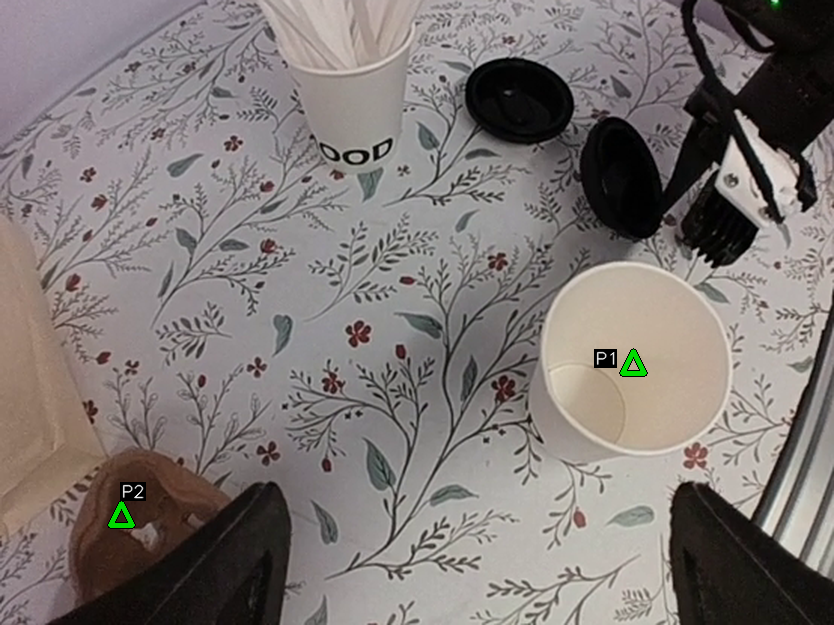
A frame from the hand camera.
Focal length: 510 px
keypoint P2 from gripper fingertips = 24.4 centimetres
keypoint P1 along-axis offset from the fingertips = 16.5 centimetres
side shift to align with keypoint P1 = right 8.8 centimetres
